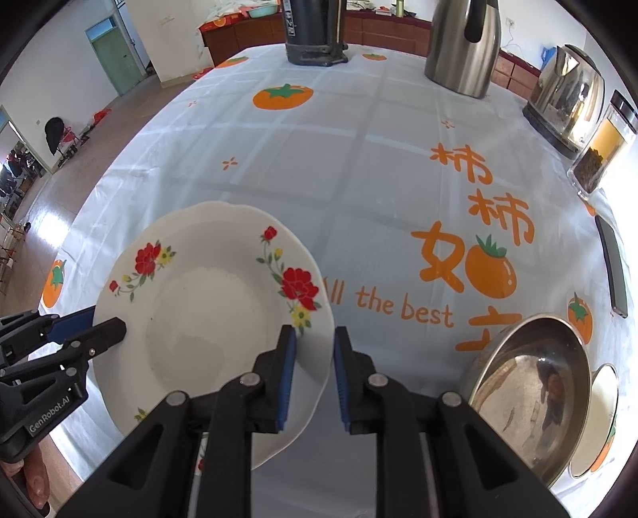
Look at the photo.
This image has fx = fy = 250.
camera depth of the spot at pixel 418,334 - 15cm
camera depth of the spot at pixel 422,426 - 6cm
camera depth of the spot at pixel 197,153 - 25cm
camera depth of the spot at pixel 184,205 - 22cm
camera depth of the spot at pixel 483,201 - 19cm
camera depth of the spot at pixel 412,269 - 17cm
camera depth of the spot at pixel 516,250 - 17cm
